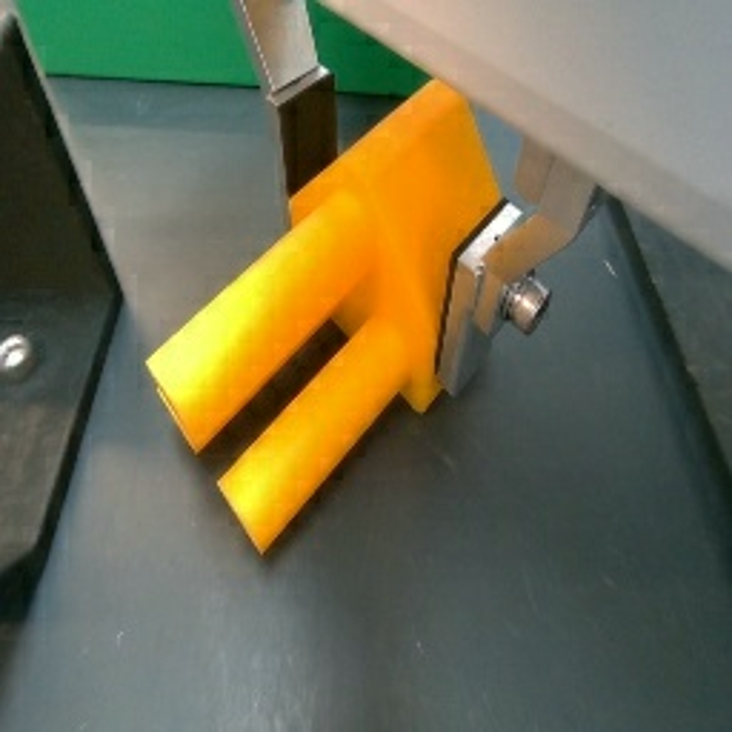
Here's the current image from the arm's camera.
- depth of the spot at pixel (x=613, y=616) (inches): 5
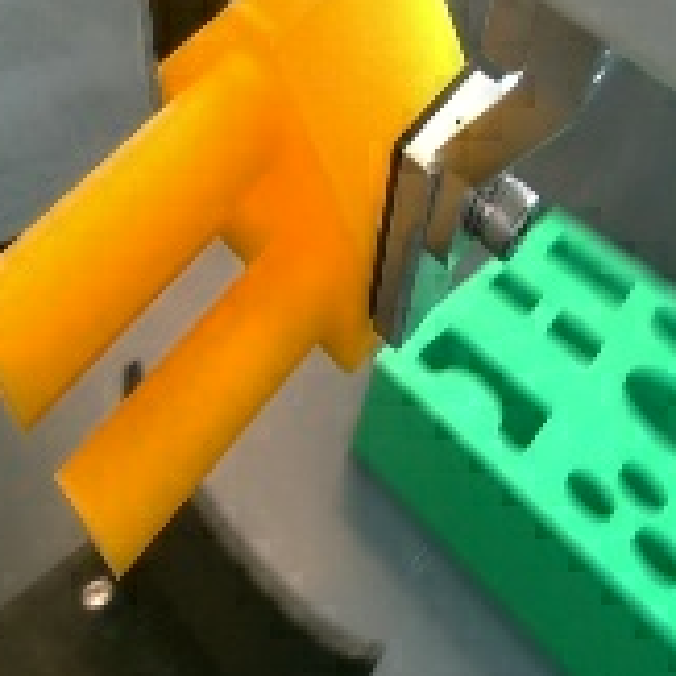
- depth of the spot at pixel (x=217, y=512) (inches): 9
